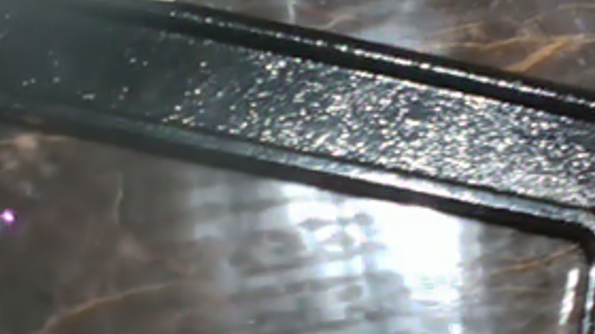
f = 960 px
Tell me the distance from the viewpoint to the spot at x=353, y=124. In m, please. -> 0.299 meters
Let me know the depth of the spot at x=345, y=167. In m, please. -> 0.297 meters
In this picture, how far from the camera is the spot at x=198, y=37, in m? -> 0.308 meters
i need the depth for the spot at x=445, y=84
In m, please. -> 0.298 meters
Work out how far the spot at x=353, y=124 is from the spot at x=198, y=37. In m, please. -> 0.055 meters
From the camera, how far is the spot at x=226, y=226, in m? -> 0.309 meters
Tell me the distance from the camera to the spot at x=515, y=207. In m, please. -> 0.288 meters
